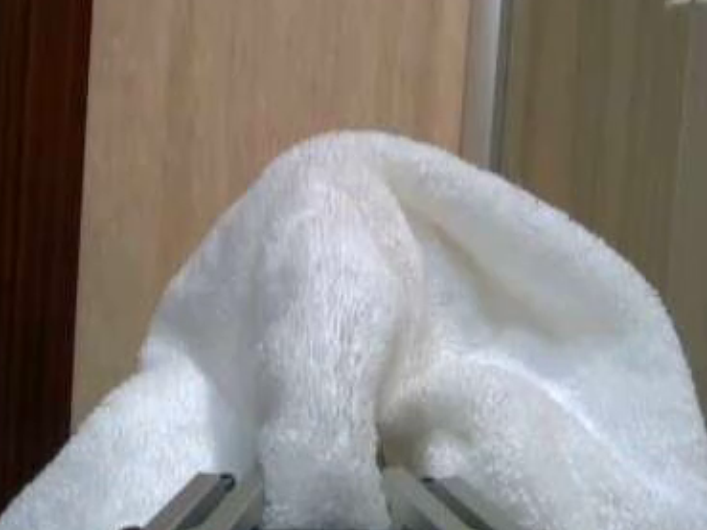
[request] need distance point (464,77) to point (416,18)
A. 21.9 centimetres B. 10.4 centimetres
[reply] B. 10.4 centimetres
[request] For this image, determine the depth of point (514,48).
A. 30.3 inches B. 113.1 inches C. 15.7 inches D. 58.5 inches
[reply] A. 30.3 inches
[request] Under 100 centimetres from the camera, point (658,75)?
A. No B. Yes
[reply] B. Yes
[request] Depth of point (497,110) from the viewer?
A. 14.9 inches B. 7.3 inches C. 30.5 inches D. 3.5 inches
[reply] C. 30.5 inches
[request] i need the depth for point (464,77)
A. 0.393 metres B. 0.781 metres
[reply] B. 0.781 metres
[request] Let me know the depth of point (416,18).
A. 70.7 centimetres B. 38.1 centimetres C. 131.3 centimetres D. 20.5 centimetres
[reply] A. 70.7 centimetres
